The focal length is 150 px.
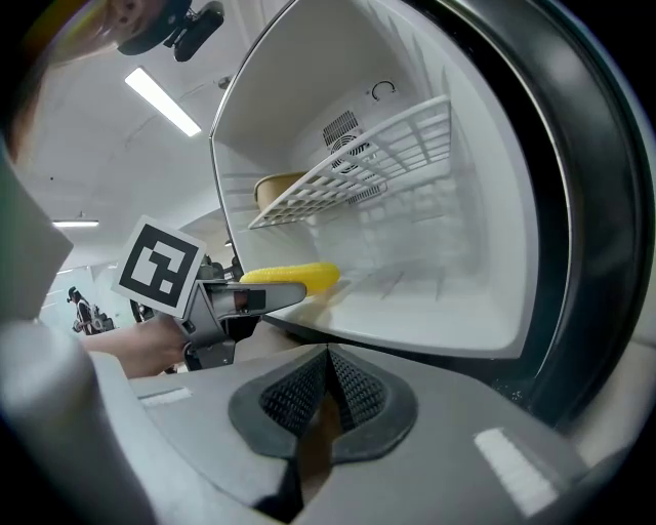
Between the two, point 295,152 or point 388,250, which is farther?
point 295,152

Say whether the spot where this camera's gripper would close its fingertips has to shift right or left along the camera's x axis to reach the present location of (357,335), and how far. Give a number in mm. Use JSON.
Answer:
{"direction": "right", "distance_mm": 37}

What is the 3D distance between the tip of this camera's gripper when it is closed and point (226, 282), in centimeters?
10.2

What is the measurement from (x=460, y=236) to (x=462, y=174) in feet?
0.327

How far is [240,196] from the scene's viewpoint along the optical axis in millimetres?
296

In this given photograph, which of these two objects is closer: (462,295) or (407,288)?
(462,295)

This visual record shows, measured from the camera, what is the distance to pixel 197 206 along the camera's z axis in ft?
7.861

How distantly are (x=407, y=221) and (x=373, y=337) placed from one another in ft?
0.724

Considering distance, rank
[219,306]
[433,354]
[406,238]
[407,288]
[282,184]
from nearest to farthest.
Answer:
[433,354], [219,306], [407,288], [282,184], [406,238]

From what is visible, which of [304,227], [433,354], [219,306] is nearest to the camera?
[433,354]

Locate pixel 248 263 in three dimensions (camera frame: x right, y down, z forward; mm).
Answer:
(-166, -1, 301)

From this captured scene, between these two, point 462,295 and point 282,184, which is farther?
point 282,184

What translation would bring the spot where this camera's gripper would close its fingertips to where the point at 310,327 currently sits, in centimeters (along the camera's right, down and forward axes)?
(-1.8, 3.5, 9.7)

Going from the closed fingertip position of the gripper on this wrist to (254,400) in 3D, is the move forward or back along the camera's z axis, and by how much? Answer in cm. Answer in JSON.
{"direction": "back", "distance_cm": 6.4}

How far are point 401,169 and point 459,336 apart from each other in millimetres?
233

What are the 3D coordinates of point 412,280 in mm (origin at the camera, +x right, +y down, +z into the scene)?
(125, 25, 212)

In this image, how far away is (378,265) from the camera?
1.068 ft

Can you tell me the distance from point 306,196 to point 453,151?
25.2cm

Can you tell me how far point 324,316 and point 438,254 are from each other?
0.721ft

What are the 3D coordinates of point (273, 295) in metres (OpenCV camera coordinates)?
(-0.062, 0.036, 0.167)

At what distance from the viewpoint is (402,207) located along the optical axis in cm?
26.3

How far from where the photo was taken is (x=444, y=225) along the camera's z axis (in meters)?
0.222

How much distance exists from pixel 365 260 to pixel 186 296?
1.049ft

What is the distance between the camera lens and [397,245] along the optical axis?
288mm

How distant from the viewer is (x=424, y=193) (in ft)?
0.750

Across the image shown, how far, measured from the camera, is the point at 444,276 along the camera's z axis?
0.184 m

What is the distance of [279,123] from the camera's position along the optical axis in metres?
0.282
